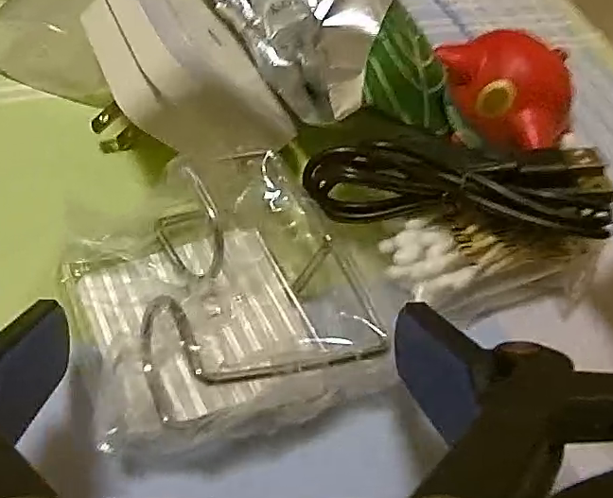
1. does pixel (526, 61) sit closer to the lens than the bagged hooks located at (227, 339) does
no
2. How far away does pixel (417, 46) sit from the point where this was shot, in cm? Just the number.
23.9
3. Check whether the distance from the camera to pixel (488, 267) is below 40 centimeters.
yes
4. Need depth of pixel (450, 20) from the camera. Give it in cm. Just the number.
32.1
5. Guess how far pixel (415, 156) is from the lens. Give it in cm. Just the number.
20.6
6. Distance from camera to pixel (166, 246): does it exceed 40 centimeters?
no
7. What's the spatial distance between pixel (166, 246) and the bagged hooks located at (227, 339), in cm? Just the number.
3.9
